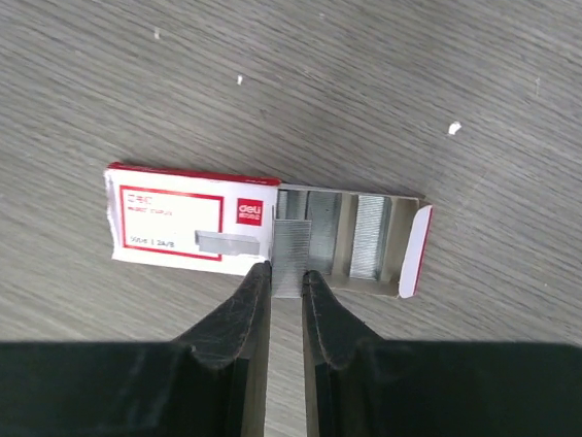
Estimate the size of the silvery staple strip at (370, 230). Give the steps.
Actual size ~ 3.5 cm
Edges: (365, 279), (375, 196)
Apparent size = sqrt((375 - 365)**2 + (279 - 196)**2) = 84 px
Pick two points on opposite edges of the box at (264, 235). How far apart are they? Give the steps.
Actual size ~ 12.3 cm
Edges: (109, 215), (422, 257)
Apparent size = sqrt((422 - 109)**2 + (257 - 215)**2) = 316 px
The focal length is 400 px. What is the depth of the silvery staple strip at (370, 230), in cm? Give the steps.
Depth = focal length * actual size / apparent size = 400 * 3.5 / 84 = 16.7 cm
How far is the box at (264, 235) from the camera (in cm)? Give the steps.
Depth = focal length * actual size / apparent size = 400 * 12.3 / 316 = 15.6 cm
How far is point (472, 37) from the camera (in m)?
0.14
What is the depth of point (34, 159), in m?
0.17
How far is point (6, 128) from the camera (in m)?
0.17
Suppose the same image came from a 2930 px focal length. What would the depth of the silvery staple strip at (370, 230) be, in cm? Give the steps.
Depth = focal length * actual size / apparent size = 2930 * 3.5 / 84 = 122.1 cm
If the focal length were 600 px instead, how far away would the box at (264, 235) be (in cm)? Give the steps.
Depth = focal length * actual size / apparent size = 600 * 12.3 / 316 = 23.4 cm
